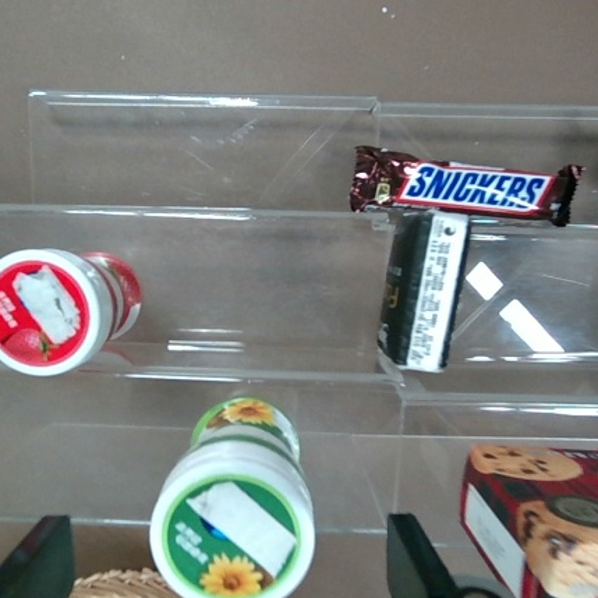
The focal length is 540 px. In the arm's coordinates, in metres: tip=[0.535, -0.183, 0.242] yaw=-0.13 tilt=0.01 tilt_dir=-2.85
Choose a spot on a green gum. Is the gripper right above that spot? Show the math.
Green gum: pixel (236, 517)
Where the gripper would land: (236, 493)
Offset right in the image ≈ 0.000 m
Offset up in the image ≈ -0.008 m
Image right, in the arm's axes = (cos(yaw), sin(yaw)) = (cos(-0.13), sin(-0.13)) = (0.992, -0.130)
Image up, in the arm's axes = (-sin(yaw), cos(yaw)) = (0.130, 0.992)
Move = offset right × image right + offset up × image up = 0.000 × (0.992, -0.130) + (-0.008) × (0.130, 0.992) = (-0.001, -0.008) m
New position = tip + move = (0.535, -0.183) + (-0.001, -0.008) = (0.534, -0.191) m
Distance to move = √((-0.001)² + (-0.008)²) = 0.008 m
Lined up (within 0.02 m)? 0.008 < 0.02, so yes
